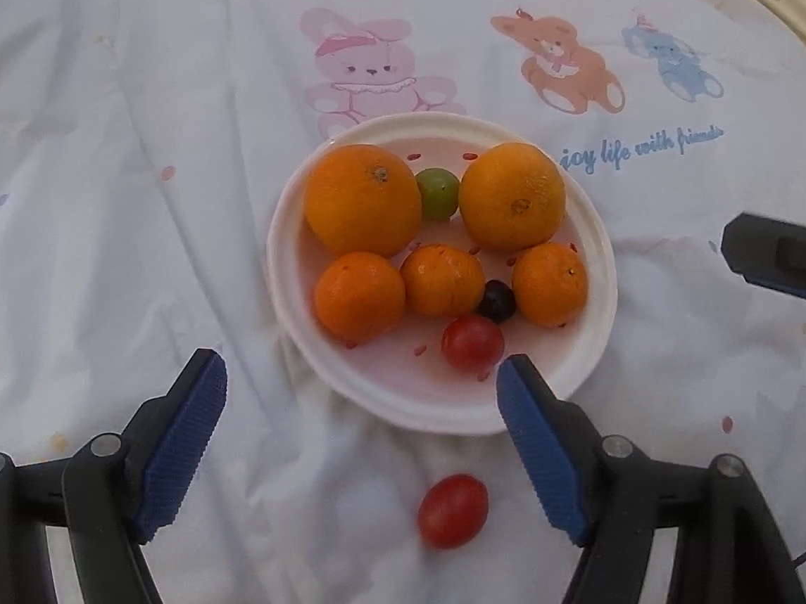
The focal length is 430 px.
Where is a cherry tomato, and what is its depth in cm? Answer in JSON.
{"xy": [471, 342], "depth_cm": 20.1}
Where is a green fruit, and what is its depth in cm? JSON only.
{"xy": [436, 194], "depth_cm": 24.3}
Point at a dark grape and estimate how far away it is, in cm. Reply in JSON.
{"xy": [498, 302], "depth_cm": 22.0}
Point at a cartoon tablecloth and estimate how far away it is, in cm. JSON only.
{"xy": [111, 216], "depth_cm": 22.7}
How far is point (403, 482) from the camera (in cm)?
18.4
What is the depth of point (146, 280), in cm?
21.3
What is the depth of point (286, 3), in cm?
33.6
